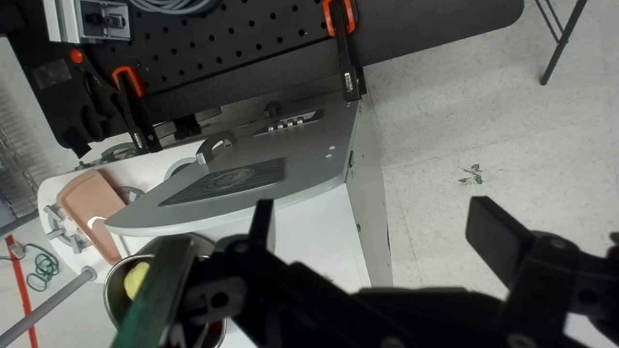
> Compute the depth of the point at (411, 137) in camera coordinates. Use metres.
1.068 metres
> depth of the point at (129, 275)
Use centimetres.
32.0 centimetres
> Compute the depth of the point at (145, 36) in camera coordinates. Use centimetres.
41.3 centimetres
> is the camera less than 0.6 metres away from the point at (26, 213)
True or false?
false
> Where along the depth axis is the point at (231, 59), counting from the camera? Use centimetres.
40.2 centimetres
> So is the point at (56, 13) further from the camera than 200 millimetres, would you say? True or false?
true
